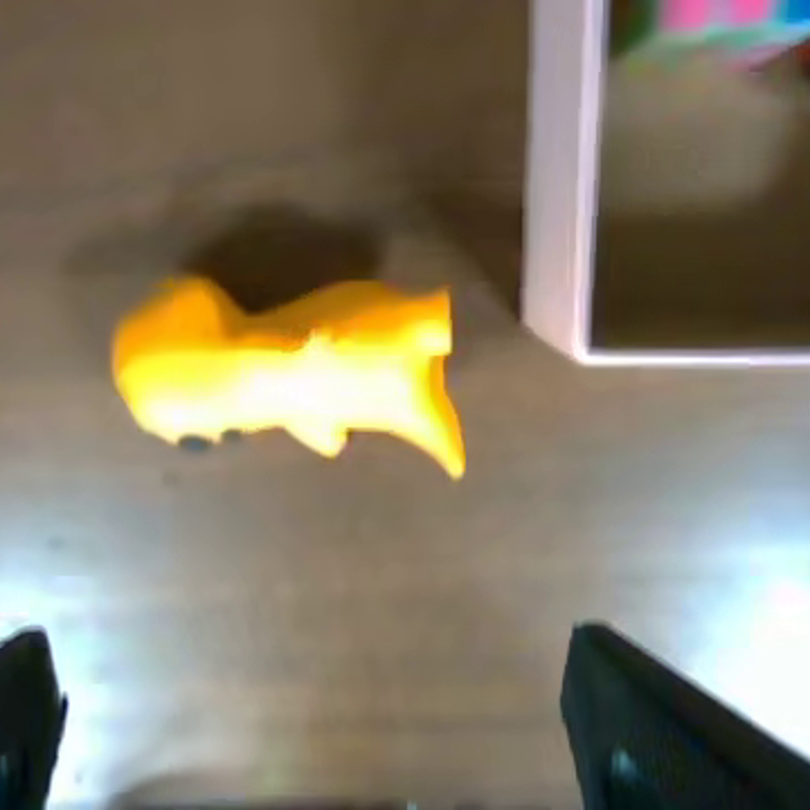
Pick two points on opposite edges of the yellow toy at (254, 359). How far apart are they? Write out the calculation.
Actual size ≈ 13.7 cm
Edges: (114, 342), (445, 383)
Size in pixels = sqrt((445 - 114)^2 + (383 - 342)^2) = 334 px
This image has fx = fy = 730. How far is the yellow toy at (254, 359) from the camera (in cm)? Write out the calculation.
Depth = focal length * actual size / size in pixels = 730 * 13.7 / 334 = 29.9 cm
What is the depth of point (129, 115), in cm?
32.8
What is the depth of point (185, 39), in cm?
31.8
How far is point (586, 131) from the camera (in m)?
0.220
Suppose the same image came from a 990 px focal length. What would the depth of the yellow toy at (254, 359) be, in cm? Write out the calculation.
Depth = focal length * actual size / size in pixels = 990 * 13.7 / 334 = 40.6 cm
